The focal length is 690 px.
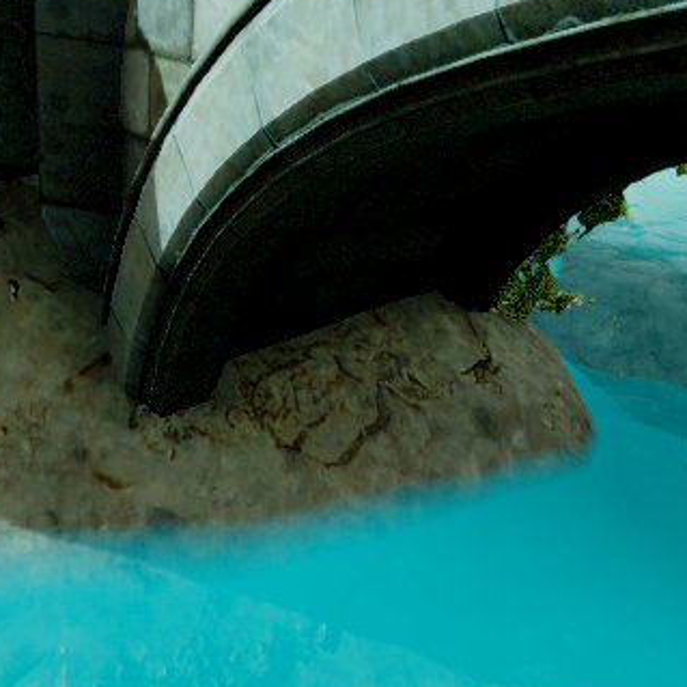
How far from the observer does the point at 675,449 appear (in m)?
8.08

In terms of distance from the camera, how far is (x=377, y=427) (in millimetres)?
6184

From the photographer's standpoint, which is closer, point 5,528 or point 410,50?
point 410,50

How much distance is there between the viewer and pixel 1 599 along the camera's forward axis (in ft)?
15.5

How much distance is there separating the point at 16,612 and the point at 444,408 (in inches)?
148

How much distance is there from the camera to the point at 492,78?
95.2 inches

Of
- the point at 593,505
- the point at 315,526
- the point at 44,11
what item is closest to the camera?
the point at 44,11

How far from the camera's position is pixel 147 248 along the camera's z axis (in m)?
4.73

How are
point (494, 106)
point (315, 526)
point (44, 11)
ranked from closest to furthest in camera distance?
point (494, 106)
point (44, 11)
point (315, 526)

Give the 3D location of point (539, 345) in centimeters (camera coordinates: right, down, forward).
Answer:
(232, 0, 814)

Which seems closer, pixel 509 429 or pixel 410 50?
pixel 410 50

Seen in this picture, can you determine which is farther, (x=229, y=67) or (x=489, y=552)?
(x=489, y=552)

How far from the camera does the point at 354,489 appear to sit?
5.81 m

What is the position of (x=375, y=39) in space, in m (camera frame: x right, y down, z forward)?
(0.13, -1.21, 2.65)

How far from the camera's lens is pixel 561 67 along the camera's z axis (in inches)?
86.2

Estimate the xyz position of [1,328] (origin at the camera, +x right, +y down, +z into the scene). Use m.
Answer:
(-2.65, -0.14, 5.38)

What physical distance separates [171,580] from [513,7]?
4.32 m

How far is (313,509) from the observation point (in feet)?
18.3

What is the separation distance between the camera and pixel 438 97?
262 cm

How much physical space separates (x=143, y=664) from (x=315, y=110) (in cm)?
372

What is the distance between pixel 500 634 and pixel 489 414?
197 cm

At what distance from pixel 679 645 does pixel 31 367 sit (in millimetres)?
5461

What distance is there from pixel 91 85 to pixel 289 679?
4.40 meters
